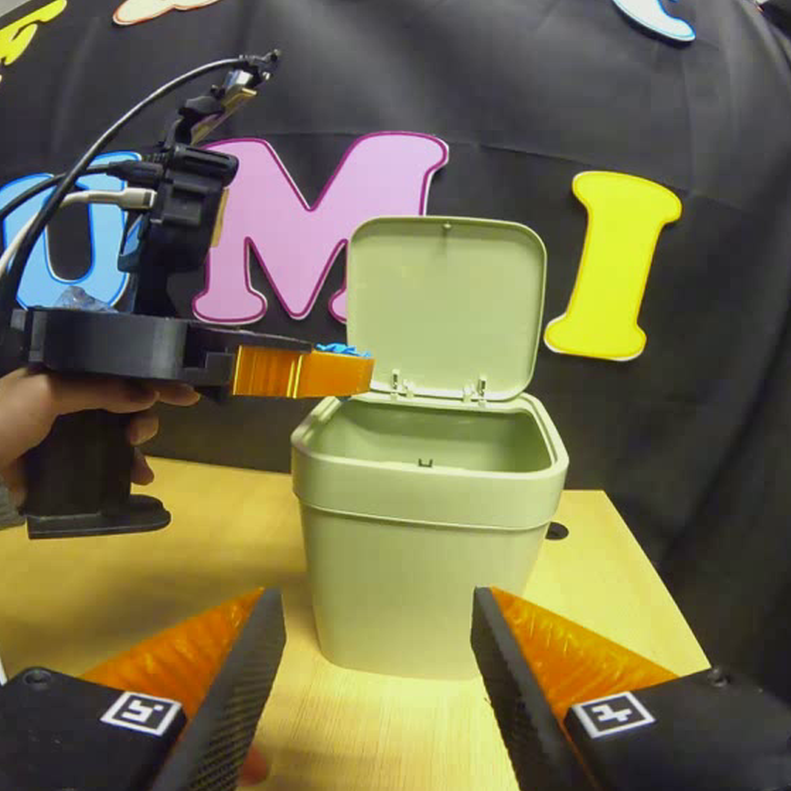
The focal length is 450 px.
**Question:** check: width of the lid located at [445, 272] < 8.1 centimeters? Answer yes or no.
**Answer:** No.

